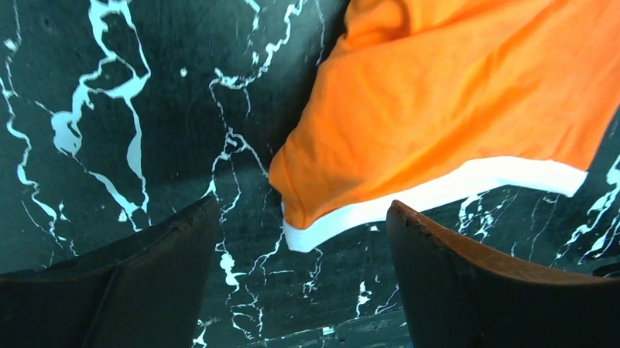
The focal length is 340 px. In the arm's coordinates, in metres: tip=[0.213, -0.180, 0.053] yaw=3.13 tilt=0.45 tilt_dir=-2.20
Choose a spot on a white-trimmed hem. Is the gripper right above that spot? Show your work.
White-trimmed hem: pixel (482, 174)
Going straight down, the gripper lands at: (297, 196)
Offset right in the image ≈ 0.120 m
Offset up in the image ≈ -0.017 m (measured in the arm's xy plane; from this camera angle, the point appears above the landing spot)
Image right, in the arm's axes = (cos(yaw), sin(yaw)) = (cos(3.13), sin(3.13)) = (-1.000, 0.012)
Image up, in the arm's axes = (-sin(yaw), cos(yaw)) = (-0.012, -1.000)
Move = offset right * image right + offset up * image up = 0.120 * (-1.000, 0.012) + (-0.017) * (-0.012, -1.000) = (-0.120, 0.018) m
Target = tip + move = (0.213, -0.180) + (-0.120, 0.018) = (0.093, -0.162) m
Length of the move = sqrt((-0.120)^2 + 0.018^2) = 0.121 m
Lined up (within 0.02 m)? 0.121 >= 0.02, so no
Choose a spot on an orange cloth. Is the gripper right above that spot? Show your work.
Orange cloth: pixel (459, 31)
Going straight down, the gripper lands at: (297, 196)
Offset right in the image ≈ 0.064 m
Offset up in the image ≈ 0.071 m
Image right, in the arm's axes = (cos(yaw), sin(yaw)) = (cos(3.13), sin(3.13)) = (-1.000, 0.012)
Image up, in the arm's axes = (-sin(yaw), cos(yaw)) = (-0.012, -1.000)
Move = offset right * image right + offset up * image up = 0.064 * (-1.000, 0.012) + 0.071 * (-0.012, -1.000) = (-0.065, -0.070) m
Target = tip + move = (0.213, -0.180) + (-0.065, -0.070) = (0.148, -0.250) m
Length of the move = sqrt((-0.065)^2 + (-0.070)^2) = 0.096 m
Lined up (within 0.02 m)? 0.096 >= 0.02, so no
